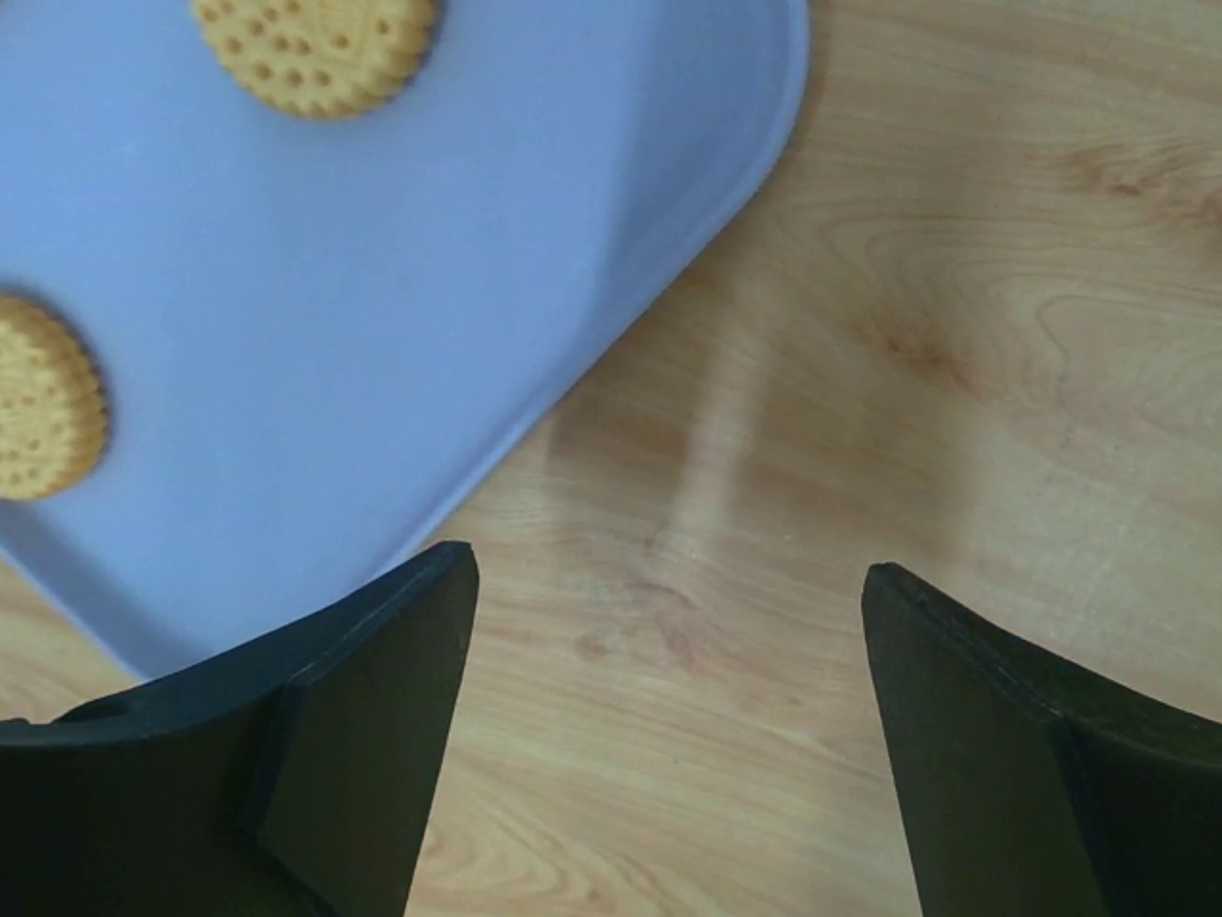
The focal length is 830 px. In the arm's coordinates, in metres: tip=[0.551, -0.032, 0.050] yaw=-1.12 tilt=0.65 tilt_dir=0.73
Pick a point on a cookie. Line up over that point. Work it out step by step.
Cookie: at (4, 396)
Spot straight below the gripper: (692, 525)
Offset right in the picture ≈ -0.161 m
Offset up in the picture ≈ 0.021 m
Picture right, in the arm's axes = (cos(yaw), sin(yaw)) = (cos(-1.12), sin(-1.12)) = (0.436, -0.900)
Picture up, in the arm's axes = (-sin(yaw), cos(yaw)) = (0.900, 0.436)
Move = offset right · picture right + offset up · picture up = -0.161 · (0.436, -0.900) + 0.021 · (0.900, 0.436) = (-0.051, 0.154) m
Goal = tip + move = (0.551, -0.032) + (-0.051, 0.154) = (0.500, 0.122) m
Length of the move = √((-0.051)² + 0.154²) = 0.162 m
Lined up already (within 0.02 m)? 0.162 ≥ 0.02, so no
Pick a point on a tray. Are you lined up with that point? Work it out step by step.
Tray: at (342, 291)
Spot straight below the gripper: (692, 525)
Offset right in the picture ≈ -0.075 m
Offset up in the picture ≈ 0.046 m
Picture right, in the arm's axes = (cos(yaw), sin(yaw)) = (cos(-1.12), sin(-1.12)) = (0.436, -0.900)
Picture up, in the arm's axes = (-sin(yaw), cos(yaw)) = (0.900, 0.436)
Move = offset right · picture right + offset up · picture up = -0.075 · (0.436, -0.900) + 0.046 · (0.900, 0.436) = (0.009, 0.088) m
Goal = tip + move = (0.551, -0.032) + (0.009, 0.088) = (0.560, 0.056) m
Length of the move = √(0.009² + 0.088²) = 0.088 m
Lined up (within 0.02 m)? 0.088 ≥ 0.02, so no
